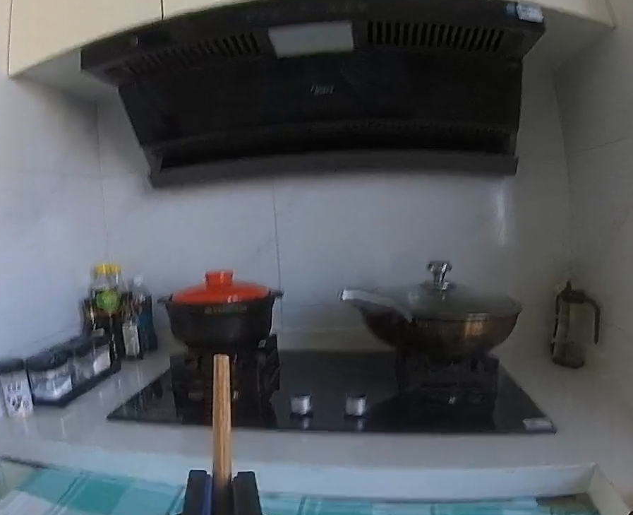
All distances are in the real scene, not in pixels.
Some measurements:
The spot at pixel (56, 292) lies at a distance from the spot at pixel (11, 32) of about 25.7 inches.
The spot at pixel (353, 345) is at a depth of 41.4 inches.
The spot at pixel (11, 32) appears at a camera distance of 28.4 inches.
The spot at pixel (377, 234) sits 42.0 inches from the camera.
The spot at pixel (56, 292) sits 34.5 inches from the camera.
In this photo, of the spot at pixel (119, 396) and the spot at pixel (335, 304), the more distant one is the spot at pixel (335, 304).
